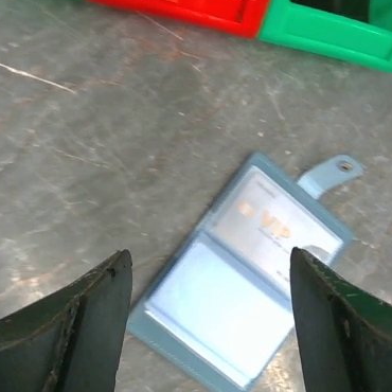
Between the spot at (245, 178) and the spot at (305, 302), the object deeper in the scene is the spot at (245, 178).
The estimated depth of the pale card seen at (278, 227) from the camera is 30.6 centimeters.
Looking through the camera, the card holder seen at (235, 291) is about 29.3 centimeters away.
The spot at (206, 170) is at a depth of 30.7 centimeters.
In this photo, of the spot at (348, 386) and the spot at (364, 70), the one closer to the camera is the spot at (348, 386).
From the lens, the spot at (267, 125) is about 32.2 centimeters away.
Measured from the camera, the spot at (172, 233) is 29.7 centimeters away.
